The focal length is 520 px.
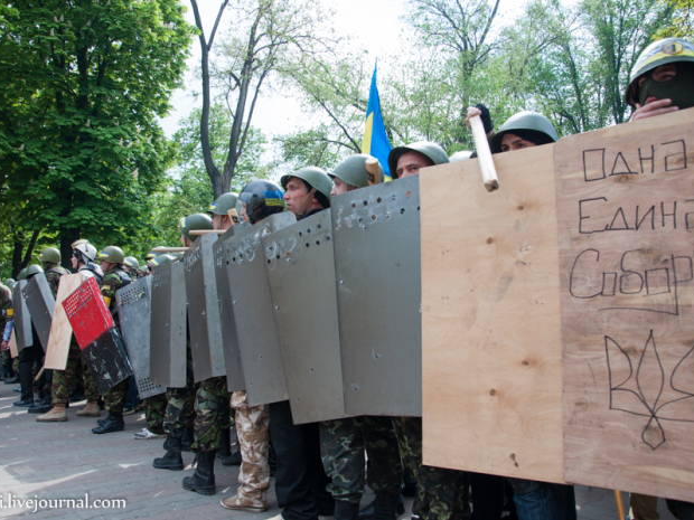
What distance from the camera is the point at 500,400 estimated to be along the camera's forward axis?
6.20 ft

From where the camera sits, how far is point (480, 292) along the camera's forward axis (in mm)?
1974

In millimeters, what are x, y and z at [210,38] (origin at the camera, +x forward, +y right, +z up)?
(18126, -4798, 7805)

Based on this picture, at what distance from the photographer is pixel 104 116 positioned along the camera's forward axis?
15.7 meters

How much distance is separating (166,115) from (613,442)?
18524 millimetres

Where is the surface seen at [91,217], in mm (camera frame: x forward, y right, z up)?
(14533, -7279, 1210)

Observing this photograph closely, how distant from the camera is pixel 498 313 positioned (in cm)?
193

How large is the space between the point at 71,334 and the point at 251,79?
15.1 metres

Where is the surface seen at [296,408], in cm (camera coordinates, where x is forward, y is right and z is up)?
(285, -28, -82)

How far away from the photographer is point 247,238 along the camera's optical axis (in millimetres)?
3322

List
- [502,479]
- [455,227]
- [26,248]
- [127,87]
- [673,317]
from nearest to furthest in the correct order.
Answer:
[673,317] < [455,227] < [502,479] < [127,87] < [26,248]

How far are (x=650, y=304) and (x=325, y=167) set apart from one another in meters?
21.9

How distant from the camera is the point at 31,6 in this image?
14.9 meters

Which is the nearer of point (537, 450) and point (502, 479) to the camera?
point (537, 450)

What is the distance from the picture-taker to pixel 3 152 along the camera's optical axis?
13997mm

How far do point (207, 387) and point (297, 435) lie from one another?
3.31 ft

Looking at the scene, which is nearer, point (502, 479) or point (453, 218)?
point (453, 218)

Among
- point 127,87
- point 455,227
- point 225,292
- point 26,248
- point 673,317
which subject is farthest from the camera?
point 26,248

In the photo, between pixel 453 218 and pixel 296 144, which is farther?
pixel 296 144

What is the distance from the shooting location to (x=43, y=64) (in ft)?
48.6

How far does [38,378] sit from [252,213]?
6.40 metres

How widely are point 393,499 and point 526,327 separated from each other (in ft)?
6.29

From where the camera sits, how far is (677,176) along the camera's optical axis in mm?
1649
